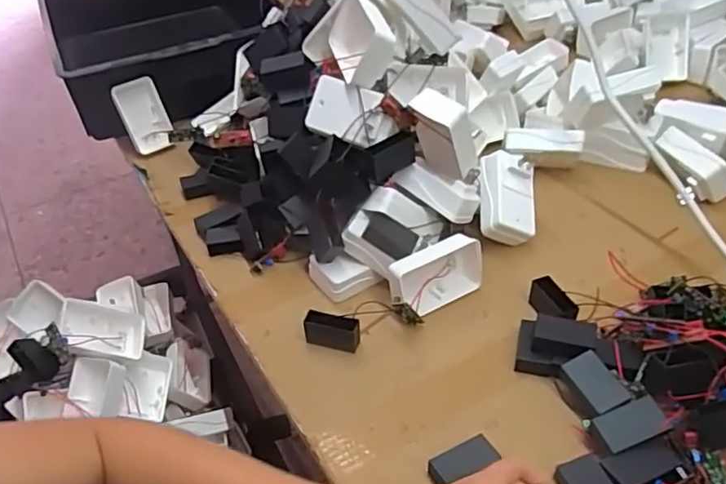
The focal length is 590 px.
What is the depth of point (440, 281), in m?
0.537
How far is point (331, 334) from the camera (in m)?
0.533
